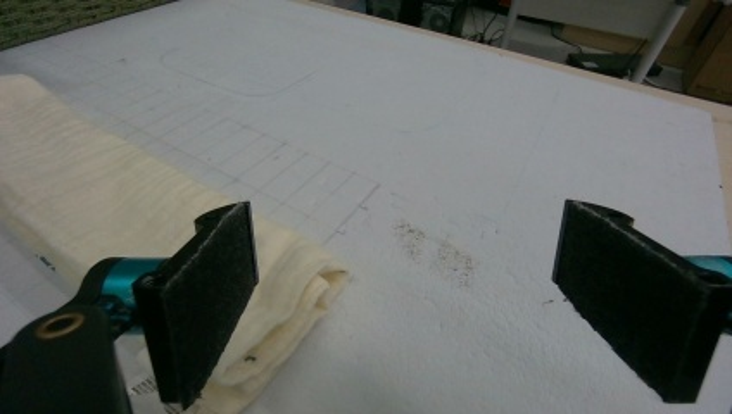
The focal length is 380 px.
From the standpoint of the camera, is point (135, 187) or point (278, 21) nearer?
point (135, 187)

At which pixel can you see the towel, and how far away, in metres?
(95,207), 0.189 metres

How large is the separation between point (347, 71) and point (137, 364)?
0.957 feet

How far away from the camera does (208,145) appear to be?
262mm

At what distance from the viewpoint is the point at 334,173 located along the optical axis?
246 mm

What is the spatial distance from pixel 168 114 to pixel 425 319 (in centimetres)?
24.7

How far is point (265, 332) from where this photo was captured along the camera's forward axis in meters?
0.15

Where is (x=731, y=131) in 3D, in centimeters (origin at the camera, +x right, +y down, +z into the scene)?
(30.2, -6.2, 30.9)

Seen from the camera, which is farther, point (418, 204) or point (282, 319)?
point (418, 204)

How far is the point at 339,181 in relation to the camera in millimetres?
240

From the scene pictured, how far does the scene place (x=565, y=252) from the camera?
96 mm

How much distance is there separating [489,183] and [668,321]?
18.5 centimetres

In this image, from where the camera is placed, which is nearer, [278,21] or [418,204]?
[418,204]

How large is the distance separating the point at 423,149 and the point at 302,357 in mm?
168

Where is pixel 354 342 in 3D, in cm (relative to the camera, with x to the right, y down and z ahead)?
(-0.5, 5.9, 16.3)

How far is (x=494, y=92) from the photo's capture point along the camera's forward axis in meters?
0.34

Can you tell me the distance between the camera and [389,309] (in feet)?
0.58

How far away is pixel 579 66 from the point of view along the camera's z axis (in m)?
1.93
